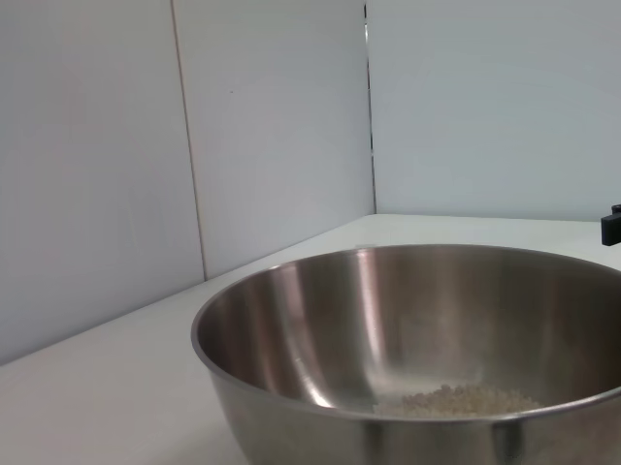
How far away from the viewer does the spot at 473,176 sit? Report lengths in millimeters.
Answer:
865 mm
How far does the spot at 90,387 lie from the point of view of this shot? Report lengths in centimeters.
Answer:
43 cm
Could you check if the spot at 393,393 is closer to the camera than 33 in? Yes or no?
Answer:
Yes
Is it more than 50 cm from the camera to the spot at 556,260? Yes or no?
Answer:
No
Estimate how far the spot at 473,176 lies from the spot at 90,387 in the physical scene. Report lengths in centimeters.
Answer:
62 cm
